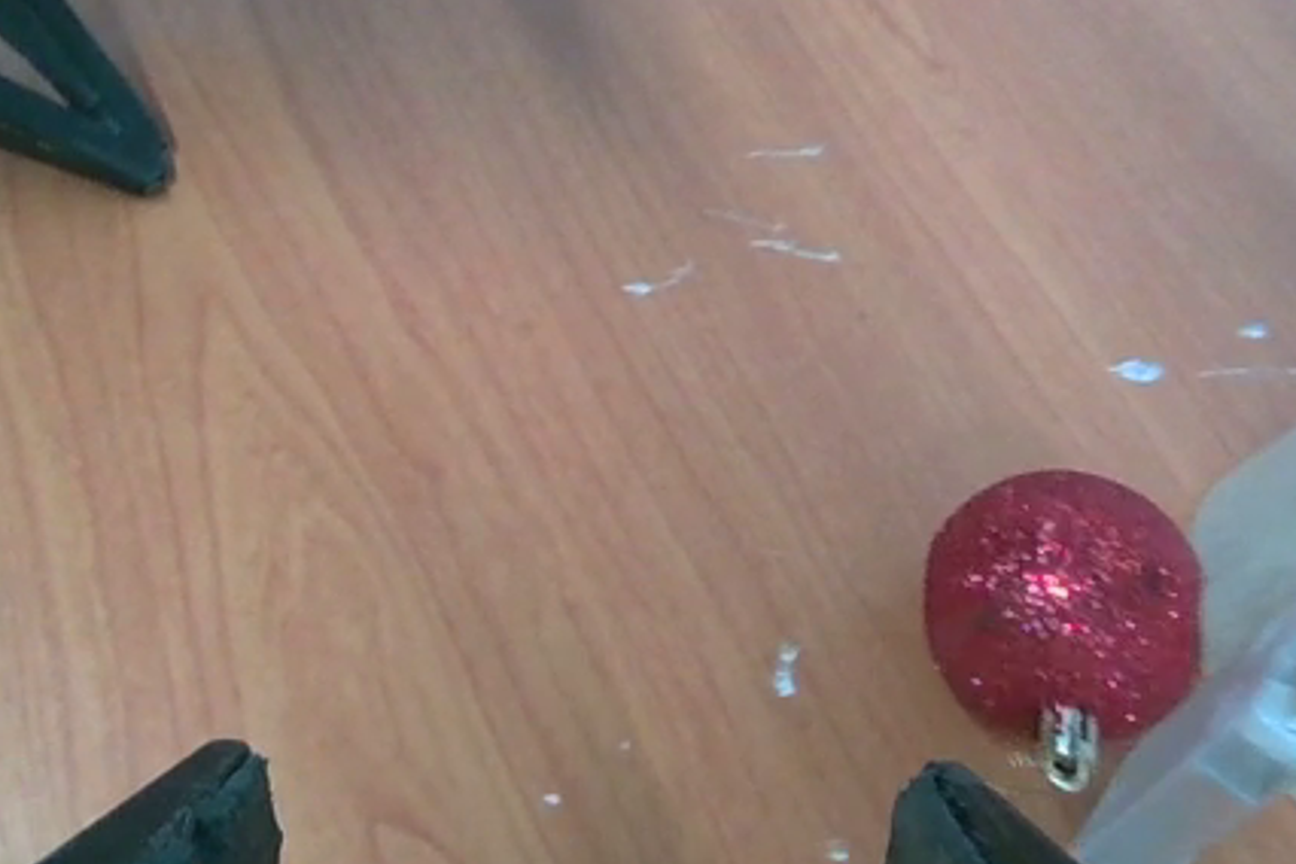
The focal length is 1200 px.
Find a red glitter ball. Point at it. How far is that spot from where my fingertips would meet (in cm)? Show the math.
Where the fingertips would meet: pixel (598, 804), depth ≈ 9.6 cm
Red glitter ball: pixel (1063, 585), depth ≈ 20.0 cm
Forward = object depth − fingertip depth = 20.0 − 9.6 = 10.4 cm
Right of the fingertips ≈ 8.0 cm
Down from the fingertips ≈ -0.1 cm
Straight-line distance = √(forward² + right² + down²) = √(10.4² + 8.0² + (-0.1)²) = 13.1 cm
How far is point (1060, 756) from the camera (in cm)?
21.0
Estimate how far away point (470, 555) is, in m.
0.227
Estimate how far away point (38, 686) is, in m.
0.201
